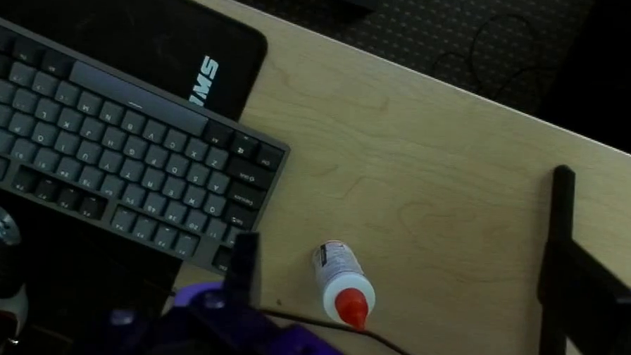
I'd like the distance from the camera to the red nozzle cap at (352, 306). Tell me briefly.
Answer: Maybe 15.3 inches.
What is the distance between the camera and the printed label at (339, 263)? Answer in a sentence.
Answer: That's 17.2 inches.
How far away does the surface at (282, 208) sit from the point where this was shot? Tell me briefly.
Answer: 19.5 inches from the camera.
In this image, which is closer: the surface at (170, 210) or the surface at (496, 89)? Answer in a sentence.
Answer: It's the surface at (170, 210).
How far is the surface at (267, 196) from where the picture was taken? Answer in a sentence.
Answer: The depth is 18.6 inches.
distance camera the surface at (448, 132)
Tell me briefly.
Answer: Looks like 19.6 inches.
